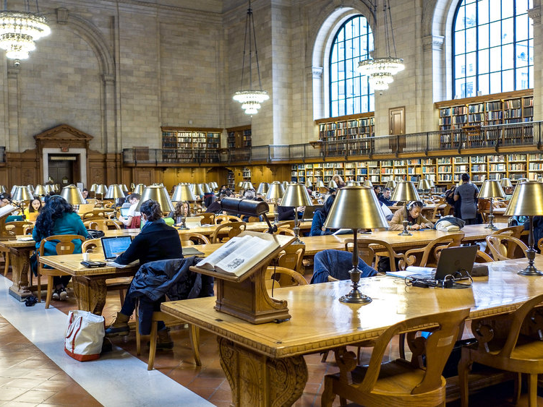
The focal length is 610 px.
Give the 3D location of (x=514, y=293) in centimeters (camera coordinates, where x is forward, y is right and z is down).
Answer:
(318, 126, 47)

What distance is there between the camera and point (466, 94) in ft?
61.5

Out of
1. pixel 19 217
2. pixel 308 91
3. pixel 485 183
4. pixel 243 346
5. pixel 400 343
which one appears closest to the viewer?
pixel 243 346

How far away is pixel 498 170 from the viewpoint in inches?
639

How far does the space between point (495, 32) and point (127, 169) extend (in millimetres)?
14171

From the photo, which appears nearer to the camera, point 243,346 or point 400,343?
point 243,346

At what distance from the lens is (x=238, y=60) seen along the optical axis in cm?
2523

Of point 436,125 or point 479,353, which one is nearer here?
point 479,353

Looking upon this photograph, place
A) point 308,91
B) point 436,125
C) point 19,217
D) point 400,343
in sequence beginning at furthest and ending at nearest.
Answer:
1. point 308,91
2. point 436,125
3. point 19,217
4. point 400,343

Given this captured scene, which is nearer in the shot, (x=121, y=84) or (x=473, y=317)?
(x=473, y=317)

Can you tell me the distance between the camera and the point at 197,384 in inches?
146

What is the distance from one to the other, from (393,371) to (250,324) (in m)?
0.76

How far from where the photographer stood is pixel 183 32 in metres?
25.4

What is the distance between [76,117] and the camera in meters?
23.6

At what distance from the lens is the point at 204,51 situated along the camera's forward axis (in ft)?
84.8

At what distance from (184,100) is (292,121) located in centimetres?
481

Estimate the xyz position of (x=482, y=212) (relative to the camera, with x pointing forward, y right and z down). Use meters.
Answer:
(11.83, 4.06, 0.18)

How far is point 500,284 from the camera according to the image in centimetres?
346

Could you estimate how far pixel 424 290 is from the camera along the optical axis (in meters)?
3.31

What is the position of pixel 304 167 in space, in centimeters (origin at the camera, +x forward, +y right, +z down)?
(2282, 124, -135)

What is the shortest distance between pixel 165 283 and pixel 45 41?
21308mm

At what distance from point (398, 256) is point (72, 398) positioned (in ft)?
10.1

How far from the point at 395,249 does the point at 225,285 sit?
3671mm
